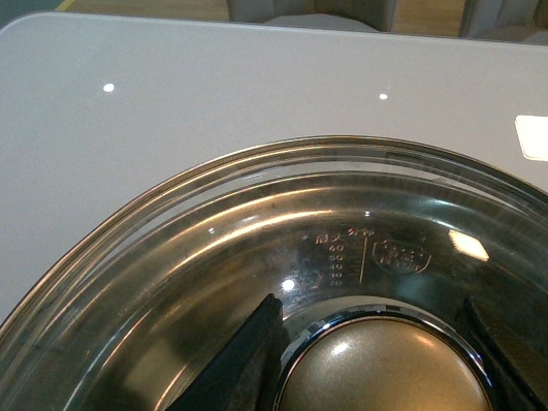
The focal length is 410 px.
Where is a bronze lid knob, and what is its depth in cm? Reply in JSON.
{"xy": [387, 400], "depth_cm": 7.6}
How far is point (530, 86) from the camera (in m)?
0.483
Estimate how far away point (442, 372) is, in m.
0.079
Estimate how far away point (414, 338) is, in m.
0.082
